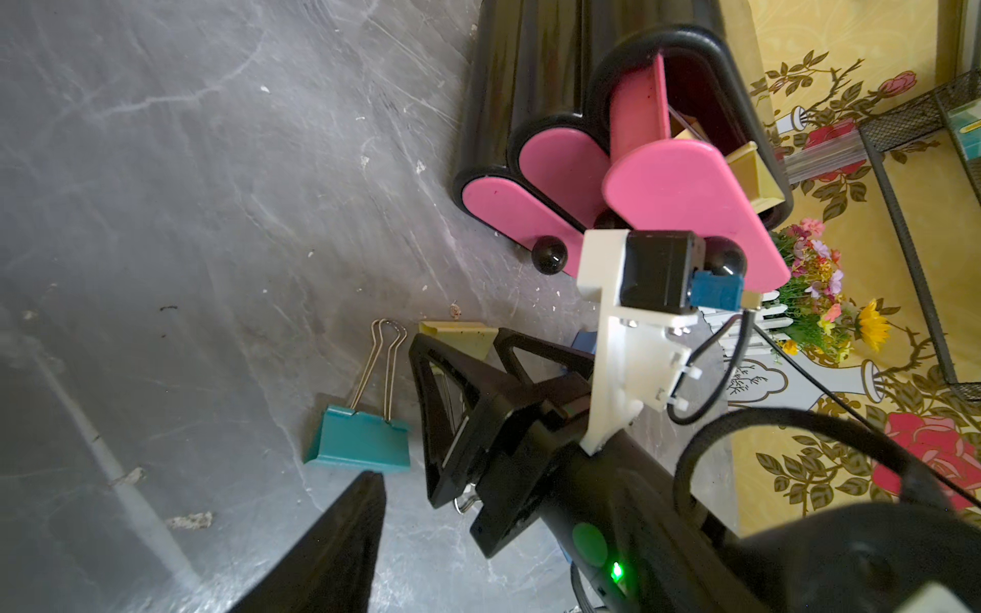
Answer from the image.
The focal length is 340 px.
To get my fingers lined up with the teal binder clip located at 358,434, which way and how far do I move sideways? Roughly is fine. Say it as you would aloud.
seven centimetres left
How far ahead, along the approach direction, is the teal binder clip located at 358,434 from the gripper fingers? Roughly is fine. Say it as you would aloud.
seven centimetres
